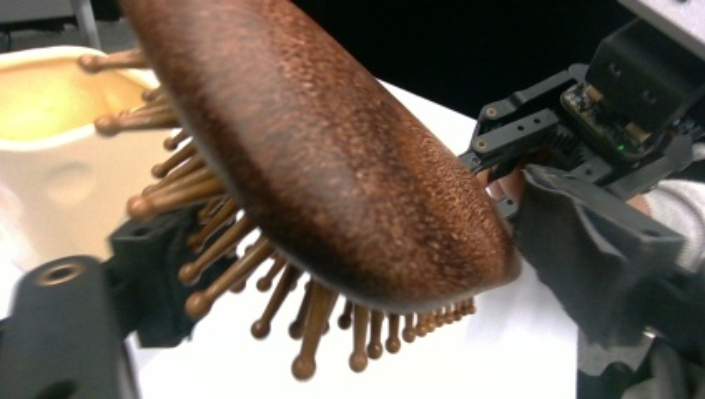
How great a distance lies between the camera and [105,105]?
21.8 centimetres

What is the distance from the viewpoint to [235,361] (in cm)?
20.0

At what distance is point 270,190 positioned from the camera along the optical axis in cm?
5.5

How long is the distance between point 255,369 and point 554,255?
0.571 ft

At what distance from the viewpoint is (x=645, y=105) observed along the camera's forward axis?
15.7 centimetres

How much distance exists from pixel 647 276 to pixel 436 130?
1.392 ft

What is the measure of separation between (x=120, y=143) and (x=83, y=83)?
0.246ft

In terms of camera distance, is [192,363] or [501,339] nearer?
[192,363]

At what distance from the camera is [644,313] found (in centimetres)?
6.9

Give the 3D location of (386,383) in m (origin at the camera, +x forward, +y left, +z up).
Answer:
(0.210, -0.021, -0.108)

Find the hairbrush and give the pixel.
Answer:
[333, 158]

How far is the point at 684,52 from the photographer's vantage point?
14.1 centimetres

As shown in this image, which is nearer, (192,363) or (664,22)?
(664,22)

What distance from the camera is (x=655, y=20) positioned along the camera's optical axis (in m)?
0.141

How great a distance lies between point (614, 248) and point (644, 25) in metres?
0.134

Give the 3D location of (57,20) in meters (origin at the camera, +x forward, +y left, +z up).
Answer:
(1.443, 1.184, 0.719)

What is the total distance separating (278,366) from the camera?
204mm

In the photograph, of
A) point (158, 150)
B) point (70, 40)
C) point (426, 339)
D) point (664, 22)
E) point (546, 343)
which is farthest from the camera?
point (70, 40)
